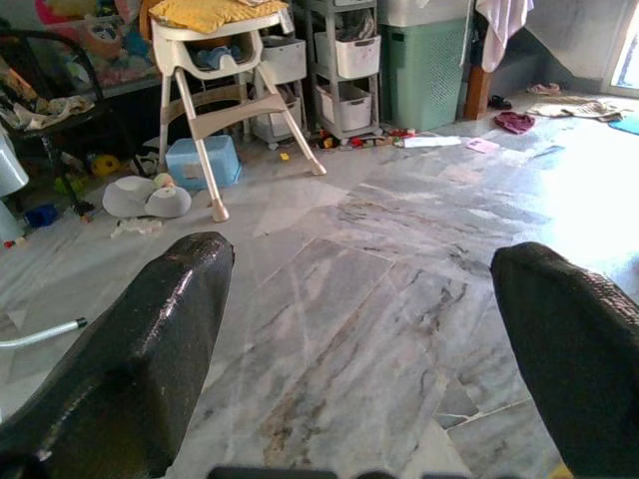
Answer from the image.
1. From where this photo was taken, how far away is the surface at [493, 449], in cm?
Around 82.6 centimeters.
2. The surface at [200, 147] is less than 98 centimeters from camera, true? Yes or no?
no
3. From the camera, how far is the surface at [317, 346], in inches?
That's 41.8 inches.
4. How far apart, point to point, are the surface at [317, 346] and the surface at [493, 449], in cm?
The distance is about 45.4 centimeters.
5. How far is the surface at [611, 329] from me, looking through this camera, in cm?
6.4 centimeters from the camera.
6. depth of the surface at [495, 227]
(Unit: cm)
Close to 141.6 centimeters.
